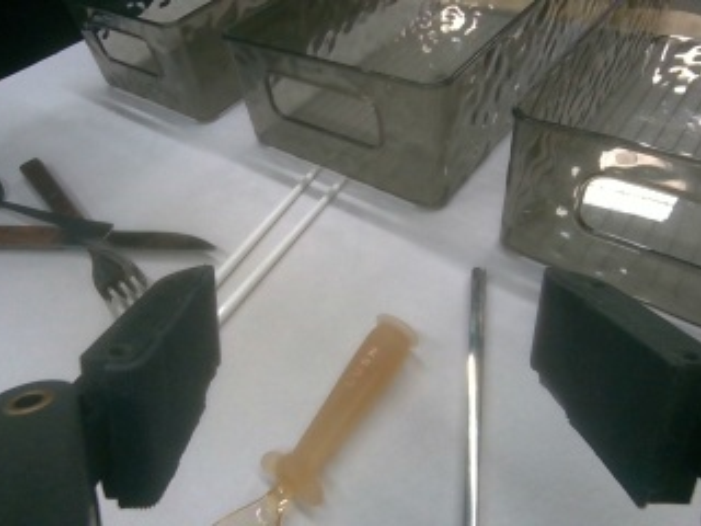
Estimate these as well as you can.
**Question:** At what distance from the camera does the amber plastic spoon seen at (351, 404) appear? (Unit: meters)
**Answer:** Around 0.185 m.

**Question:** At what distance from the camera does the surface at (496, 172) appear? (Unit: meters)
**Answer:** Around 0.286 m.

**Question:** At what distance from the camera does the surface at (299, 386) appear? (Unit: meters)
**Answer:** Around 0.207 m.

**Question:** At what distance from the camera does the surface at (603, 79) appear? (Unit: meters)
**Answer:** Around 0.279 m.

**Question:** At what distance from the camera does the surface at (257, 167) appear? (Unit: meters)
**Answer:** Around 0.318 m.

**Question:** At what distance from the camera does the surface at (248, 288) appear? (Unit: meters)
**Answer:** Around 0.247 m.

